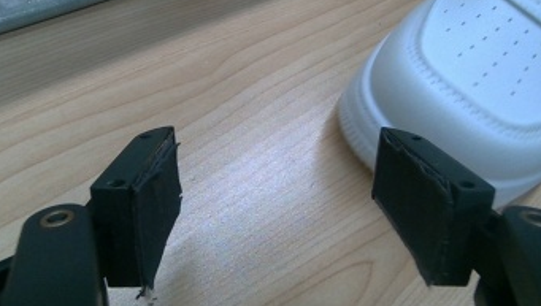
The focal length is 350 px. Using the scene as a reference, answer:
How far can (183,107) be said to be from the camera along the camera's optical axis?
0.560 feet

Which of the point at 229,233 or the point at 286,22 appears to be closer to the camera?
the point at 229,233

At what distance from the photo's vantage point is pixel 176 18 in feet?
0.656

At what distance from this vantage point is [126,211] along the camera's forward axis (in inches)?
2.81

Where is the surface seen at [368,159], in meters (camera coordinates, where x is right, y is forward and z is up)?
(0.046, 0.163, -0.003)

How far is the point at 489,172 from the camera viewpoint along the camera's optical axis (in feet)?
0.479

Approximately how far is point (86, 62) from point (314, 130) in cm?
12.3

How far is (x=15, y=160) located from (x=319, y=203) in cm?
13.4

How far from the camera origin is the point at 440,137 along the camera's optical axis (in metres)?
0.145

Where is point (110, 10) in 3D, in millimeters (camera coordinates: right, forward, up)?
(-92, 193, 82)

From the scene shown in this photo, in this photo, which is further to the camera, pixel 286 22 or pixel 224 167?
pixel 286 22

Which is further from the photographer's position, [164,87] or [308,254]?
[164,87]

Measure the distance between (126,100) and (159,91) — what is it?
17 millimetres

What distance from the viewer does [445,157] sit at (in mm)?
88

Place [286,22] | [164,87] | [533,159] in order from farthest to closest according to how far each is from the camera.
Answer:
[286,22], [164,87], [533,159]

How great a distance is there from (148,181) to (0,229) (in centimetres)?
9.4

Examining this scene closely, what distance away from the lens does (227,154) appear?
0.533ft

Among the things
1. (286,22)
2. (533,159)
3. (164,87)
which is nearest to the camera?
(533,159)

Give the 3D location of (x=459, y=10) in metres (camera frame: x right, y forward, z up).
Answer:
(0.083, 0.155, 0.063)

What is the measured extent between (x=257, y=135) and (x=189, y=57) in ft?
0.197

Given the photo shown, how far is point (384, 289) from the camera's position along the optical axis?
14.4cm

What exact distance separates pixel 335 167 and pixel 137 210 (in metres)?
0.115

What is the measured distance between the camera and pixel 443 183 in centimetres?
7.9
